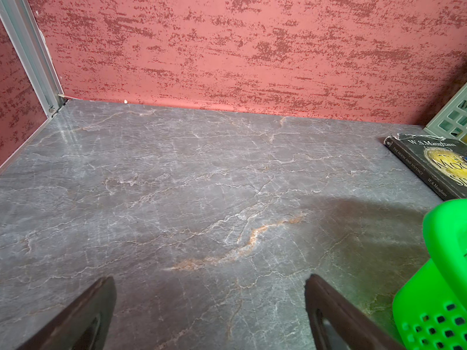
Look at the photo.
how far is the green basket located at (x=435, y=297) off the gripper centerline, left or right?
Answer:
right: 16.1 centimetres
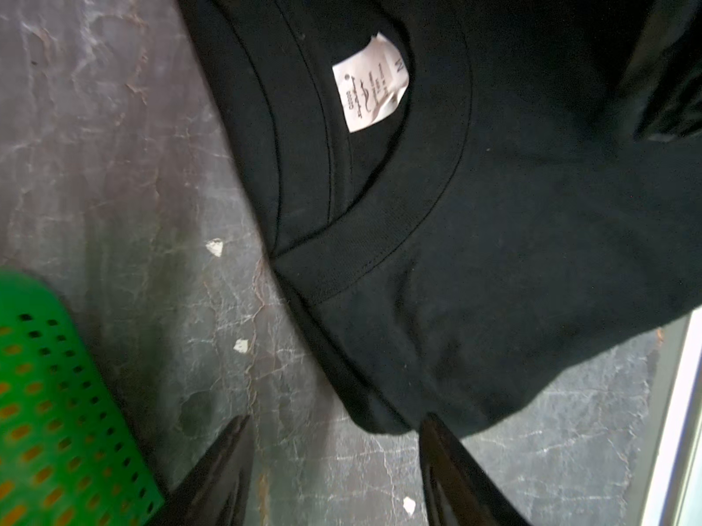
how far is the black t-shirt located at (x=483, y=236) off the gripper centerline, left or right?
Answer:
right: 6.7 centimetres
